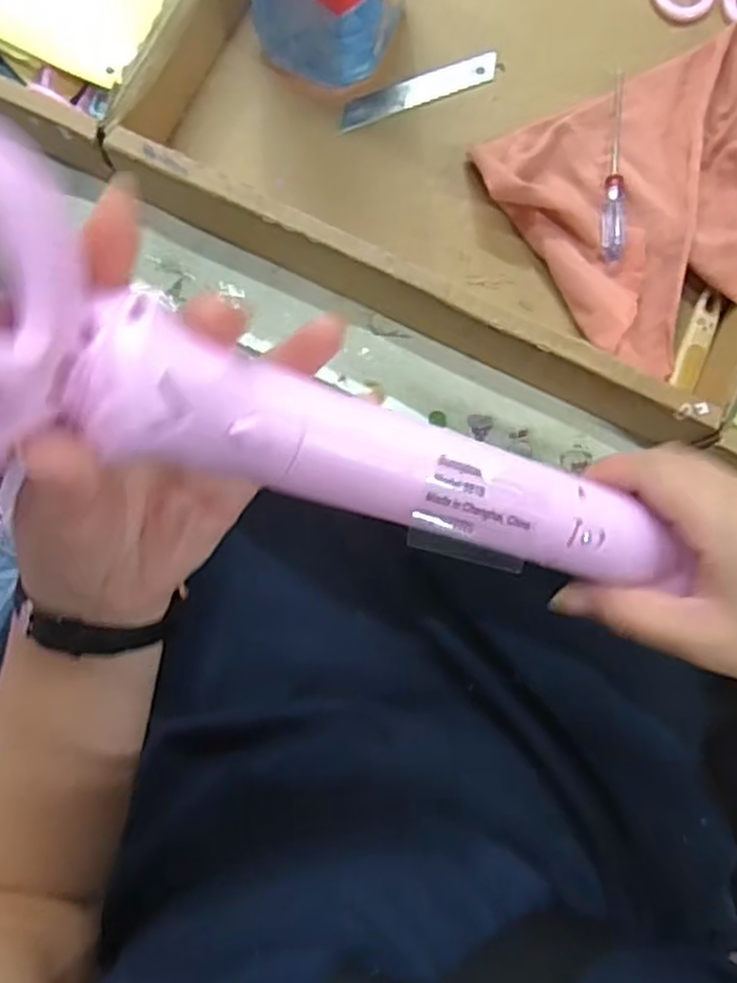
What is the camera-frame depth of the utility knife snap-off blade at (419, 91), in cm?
43.9
